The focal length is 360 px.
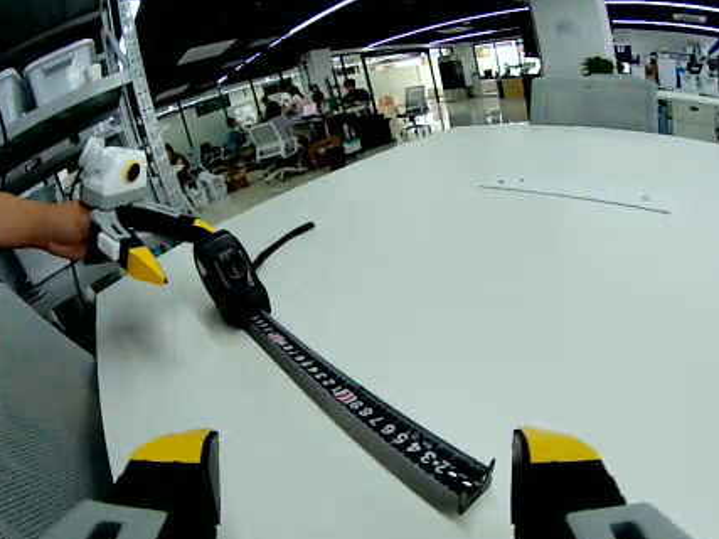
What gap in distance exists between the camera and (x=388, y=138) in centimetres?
496.8

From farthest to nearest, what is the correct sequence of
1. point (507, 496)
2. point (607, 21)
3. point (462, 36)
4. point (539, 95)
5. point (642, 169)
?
point (462, 36)
point (607, 21)
point (539, 95)
point (642, 169)
point (507, 496)

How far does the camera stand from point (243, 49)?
16.400ft

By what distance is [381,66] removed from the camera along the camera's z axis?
531.2 centimetres

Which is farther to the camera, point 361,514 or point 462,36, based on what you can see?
point 462,36

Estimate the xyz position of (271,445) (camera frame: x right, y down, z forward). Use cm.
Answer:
(-5.5, 11.0, 19.9)

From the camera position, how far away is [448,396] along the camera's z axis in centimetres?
20.3

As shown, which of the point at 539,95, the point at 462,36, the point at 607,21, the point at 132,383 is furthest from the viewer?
the point at 462,36

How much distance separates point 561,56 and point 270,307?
5.267m

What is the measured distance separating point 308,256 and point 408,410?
0.273m

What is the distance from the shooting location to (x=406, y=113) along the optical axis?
5176 millimetres

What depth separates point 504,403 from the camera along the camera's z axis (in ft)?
0.613

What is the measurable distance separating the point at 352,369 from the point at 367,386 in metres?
0.022

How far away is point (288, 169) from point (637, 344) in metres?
4.910

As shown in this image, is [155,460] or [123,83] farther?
[123,83]

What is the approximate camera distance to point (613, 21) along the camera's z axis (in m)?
3.698

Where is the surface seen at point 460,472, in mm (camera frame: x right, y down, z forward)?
(47, 96, 143)

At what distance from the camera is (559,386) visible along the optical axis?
0.599ft

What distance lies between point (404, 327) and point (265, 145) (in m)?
4.759

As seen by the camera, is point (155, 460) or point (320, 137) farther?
point (320, 137)

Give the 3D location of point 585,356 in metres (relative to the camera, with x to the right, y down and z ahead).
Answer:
(0.147, 0.057, 0.195)

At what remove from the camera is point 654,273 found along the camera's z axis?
237 millimetres

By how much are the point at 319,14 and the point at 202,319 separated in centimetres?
557.2
